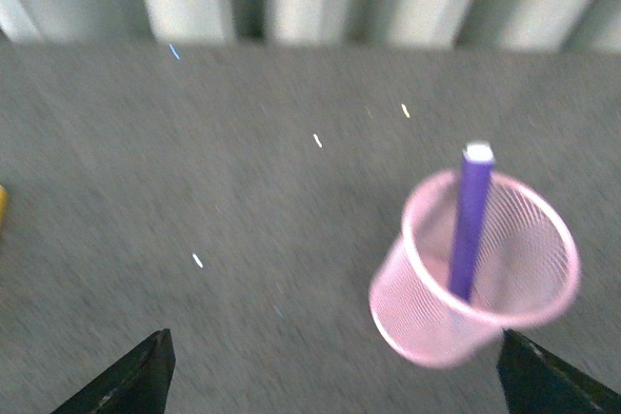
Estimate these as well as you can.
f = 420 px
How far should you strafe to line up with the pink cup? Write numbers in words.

twelve centimetres right

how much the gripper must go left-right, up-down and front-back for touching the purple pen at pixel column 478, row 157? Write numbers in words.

eight centimetres right, one centimetre up, twelve centimetres forward

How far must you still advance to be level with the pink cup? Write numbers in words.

eleven centimetres

